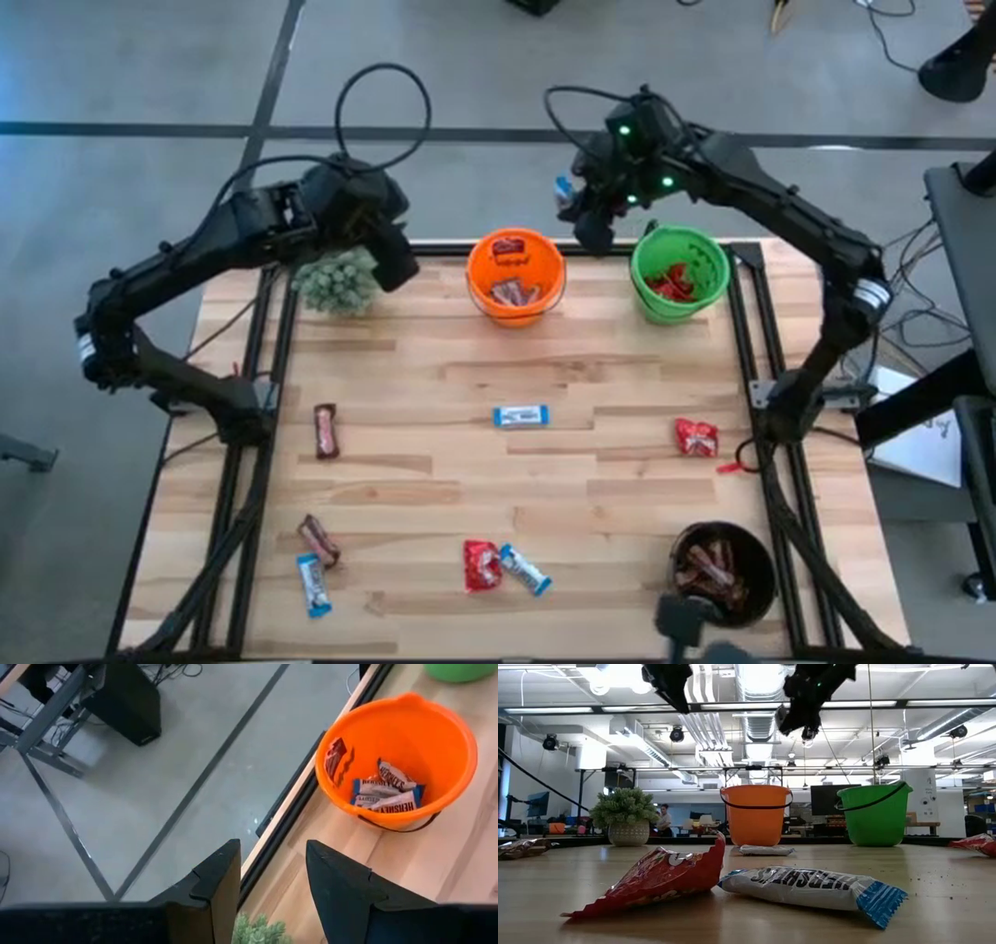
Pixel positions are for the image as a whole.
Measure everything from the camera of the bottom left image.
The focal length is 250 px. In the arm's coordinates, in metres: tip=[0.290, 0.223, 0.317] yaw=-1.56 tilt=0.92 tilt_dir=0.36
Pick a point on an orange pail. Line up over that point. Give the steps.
Orange pail: at (397, 756)
Where the gripper would land: (350, 914)
Offset right in the image ≈ 0.112 m
Offset up in the image ≈ 0.214 m
Image right, in the arm's axes = (cos(yaw), sin(yaw)) = (cos(-1.56), sin(-1.56)) = (0.011, -1.000)
Image up, in the arm's axes = (-sin(yaw), cos(yaw)) = (1.000, 0.011)
Move = offset right × image right + offset up × image up = 0.112 × (0.011, -1.000) + 0.214 × (1.000, 0.011) = (0.215, -0.110) m
New position = tip + move = (0.290, 0.223) + (0.215, -0.110) = (0.505, 0.113) m
Length of the move = √(0.215² + (-0.110)²) = 0.242 m
Lined up to begin with (within 0.02 m)? 0.242 ≥ 0.02, so no
